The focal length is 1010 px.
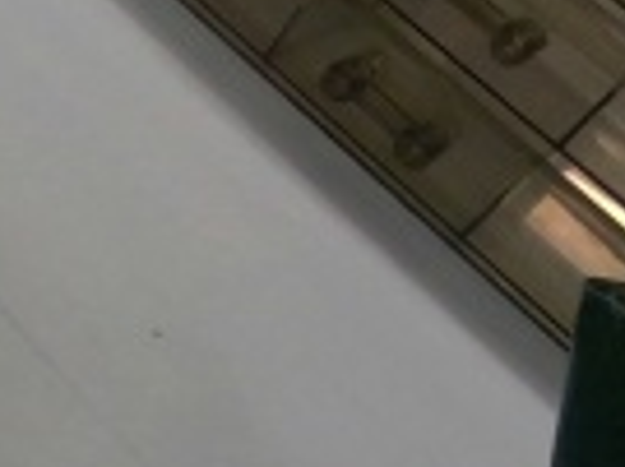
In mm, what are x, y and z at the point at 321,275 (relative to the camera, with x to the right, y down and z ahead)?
(1, 10, 242)

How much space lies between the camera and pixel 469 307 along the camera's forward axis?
0.869 feet

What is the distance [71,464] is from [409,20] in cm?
14.6

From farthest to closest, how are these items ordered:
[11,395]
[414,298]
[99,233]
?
[414,298] → [99,233] → [11,395]

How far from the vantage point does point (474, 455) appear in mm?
229

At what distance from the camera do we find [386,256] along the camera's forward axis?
260mm

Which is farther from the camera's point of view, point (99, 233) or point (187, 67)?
point (187, 67)

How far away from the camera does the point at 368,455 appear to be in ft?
0.69

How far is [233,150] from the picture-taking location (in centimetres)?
25.6

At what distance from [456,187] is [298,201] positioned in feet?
0.14

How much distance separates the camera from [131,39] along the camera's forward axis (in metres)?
0.26

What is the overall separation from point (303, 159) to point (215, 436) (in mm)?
98

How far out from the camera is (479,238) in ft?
0.90

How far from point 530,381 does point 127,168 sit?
0.11m

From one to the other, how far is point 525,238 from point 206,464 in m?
0.12

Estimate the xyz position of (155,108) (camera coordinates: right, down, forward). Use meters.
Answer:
(-0.039, -0.031, 0.250)

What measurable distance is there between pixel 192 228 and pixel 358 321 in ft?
0.14

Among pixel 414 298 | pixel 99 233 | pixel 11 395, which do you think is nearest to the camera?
pixel 11 395

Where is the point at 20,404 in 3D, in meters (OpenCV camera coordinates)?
(-0.051, 0.030, 0.170)

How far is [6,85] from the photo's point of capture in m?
0.22

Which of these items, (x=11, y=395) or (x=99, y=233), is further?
(x=99, y=233)

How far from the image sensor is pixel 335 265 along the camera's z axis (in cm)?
24.7
